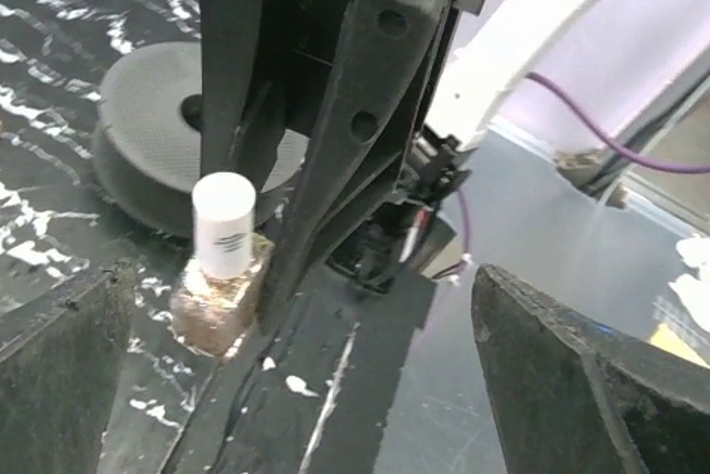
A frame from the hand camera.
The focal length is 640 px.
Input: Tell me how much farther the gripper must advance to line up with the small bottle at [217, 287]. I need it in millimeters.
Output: Estimated 18 mm.
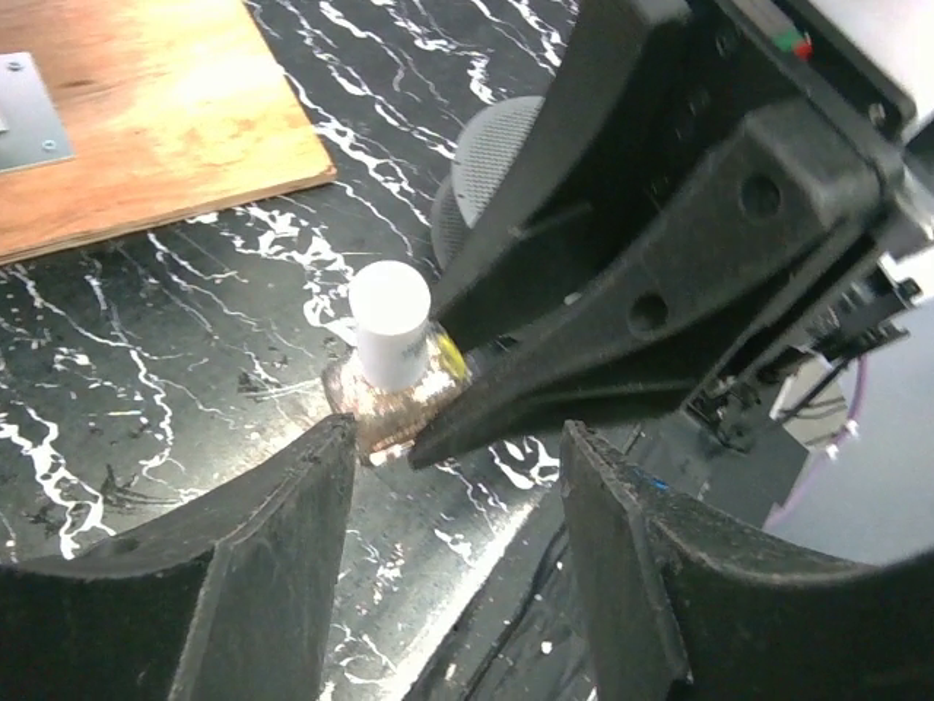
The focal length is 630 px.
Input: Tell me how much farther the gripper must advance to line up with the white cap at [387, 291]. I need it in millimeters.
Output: Estimated 7 mm.
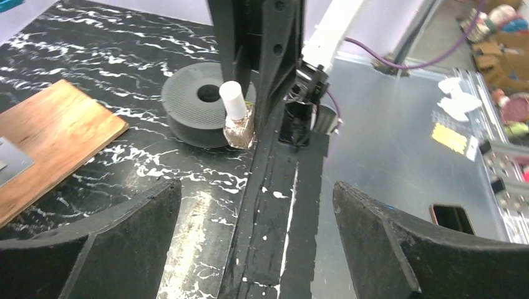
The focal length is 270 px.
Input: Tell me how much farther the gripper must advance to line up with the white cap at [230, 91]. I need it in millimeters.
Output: Estimated 76 mm.
